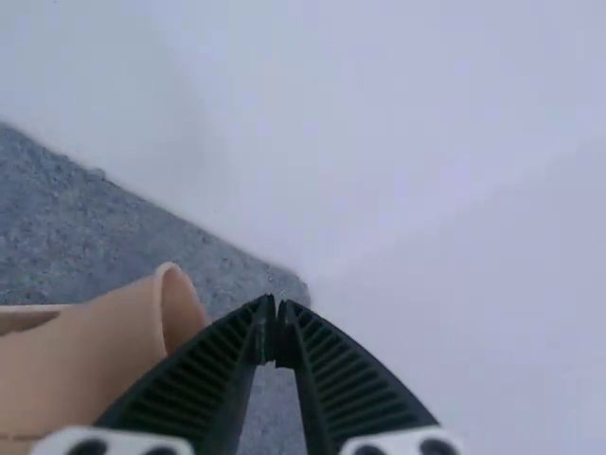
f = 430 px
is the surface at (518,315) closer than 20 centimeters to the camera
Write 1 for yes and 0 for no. 0
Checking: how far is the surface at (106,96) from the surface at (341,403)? Around 39.0 centimeters.
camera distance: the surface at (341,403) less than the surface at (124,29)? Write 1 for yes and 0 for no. 1
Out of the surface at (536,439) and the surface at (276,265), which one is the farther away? The surface at (276,265).
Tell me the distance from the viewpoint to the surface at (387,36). Around 36.4 centimeters.
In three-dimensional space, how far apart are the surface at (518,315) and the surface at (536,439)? Around 11.3 centimeters.
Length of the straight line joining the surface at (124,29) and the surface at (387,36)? Around 21.7 centimeters.
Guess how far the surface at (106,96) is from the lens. Around 39.0 centimeters.
